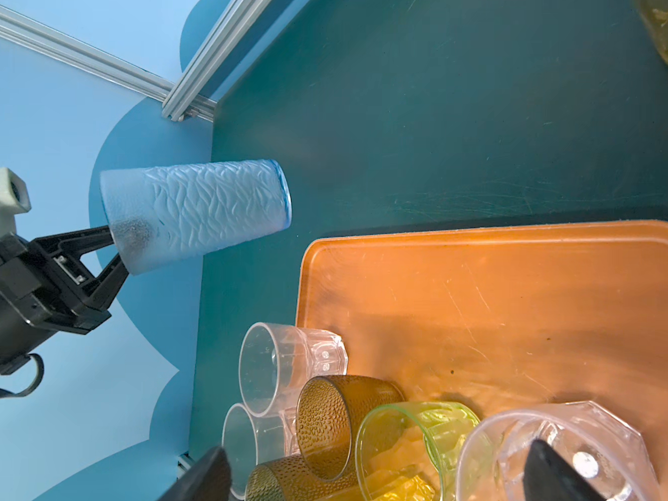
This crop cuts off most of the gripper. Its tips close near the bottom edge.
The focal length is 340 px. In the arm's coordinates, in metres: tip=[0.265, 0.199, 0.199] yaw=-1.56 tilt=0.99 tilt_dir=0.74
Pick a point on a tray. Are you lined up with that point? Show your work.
Tray: at (535, 304)
Going straight down, the gripper lands at: (565, 391)
Offset right in the picture ~ -0.012 m
Offset up in the picture ~ 0.054 m
Picture right, in the arm's axes = (cos(yaw), sin(yaw)) = (cos(-1.56), sin(-1.56)) = (0.011, -1.000)
Picture up, in the arm's axes = (-sin(yaw), cos(yaw)) = (1.000, 0.011)
Move = offset right * picture right + offset up * picture up = -0.012 * (0.011, -1.000) + 0.054 * (1.000, 0.011) = (0.054, 0.013) m
Target = tip + move = (0.265, 0.199) + (0.054, 0.013) = (0.319, 0.212) m
Distance to move = sqrt(0.054**2 + 0.013**2) = 0.056 m
Lined up (within 0.02 m)? 0.056 >= 0.02, so no
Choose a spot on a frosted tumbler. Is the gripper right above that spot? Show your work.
Frosted tumbler: at (196, 212)
Going straight down, the gripper lands at: (565, 391)
Offset right in the picture ~ -0.238 m
Offset up in the picture ~ 0.140 m
Picture right, in the arm's axes = (cos(yaw), sin(yaw)) = (cos(-1.56), sin(-1.56)) = (0.011, -1.000)
Picture up, in the arm's axes = (-sin(yaw), cos(yaw)) = (1.000, 0.011)
Move = offset right * picture right + offset up * picture up = -0.238 * (0.011, -1.000) + 0.140 * (1.000, 0.011) = (0.137, 0.240) m
Target = tip + move = (0.265, 0.199) + (0.137, 0.240) = (0.402, 0.439) m
Distance to move = sqrt(0.137**2 + 0.240**2) = 0.276 m
Lined up (within 0.02 m)? 0.276 >= 0.02, so no
